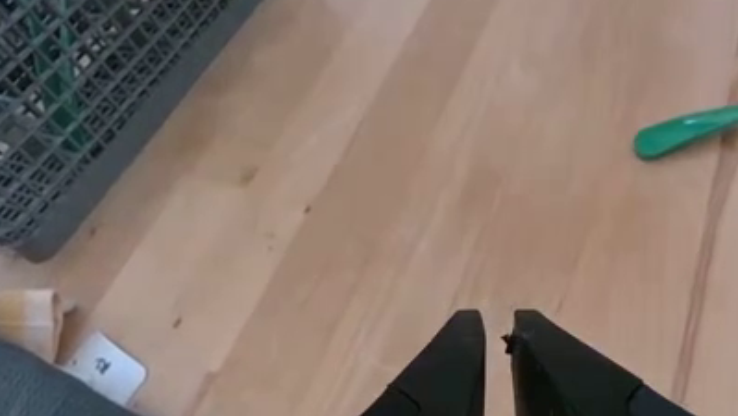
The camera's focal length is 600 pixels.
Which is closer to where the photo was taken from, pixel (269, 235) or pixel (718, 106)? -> pixel (718, 106)
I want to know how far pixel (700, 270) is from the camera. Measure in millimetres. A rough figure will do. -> 232 millimeters
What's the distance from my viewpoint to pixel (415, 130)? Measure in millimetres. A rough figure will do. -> 336 millimeters
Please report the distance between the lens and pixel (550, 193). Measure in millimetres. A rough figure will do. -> 281 millimeters
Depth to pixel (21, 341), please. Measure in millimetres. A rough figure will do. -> 315 millimeters
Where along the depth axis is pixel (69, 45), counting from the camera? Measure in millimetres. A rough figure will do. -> 358 millimeters
